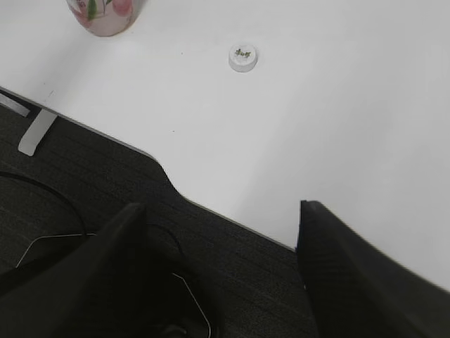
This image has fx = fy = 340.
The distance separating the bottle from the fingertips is 0.326 m.
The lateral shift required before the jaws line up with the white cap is 0.026 m right.
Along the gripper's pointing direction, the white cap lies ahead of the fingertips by 0.271 m.
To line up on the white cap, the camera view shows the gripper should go up.
